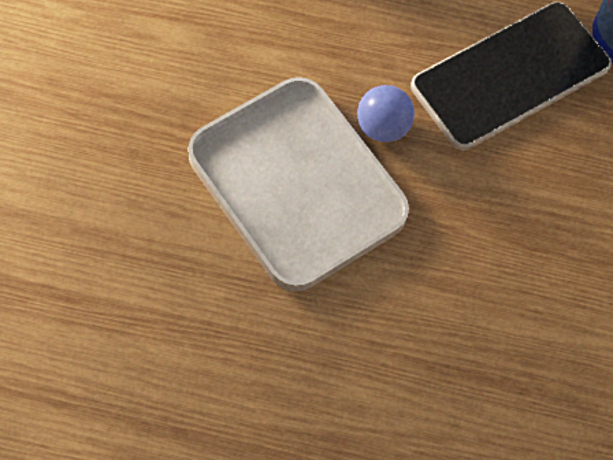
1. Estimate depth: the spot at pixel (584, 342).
About 38.1 in.
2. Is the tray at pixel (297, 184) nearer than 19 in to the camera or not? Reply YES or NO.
NO.
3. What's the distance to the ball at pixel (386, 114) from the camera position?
About 38.8 in.
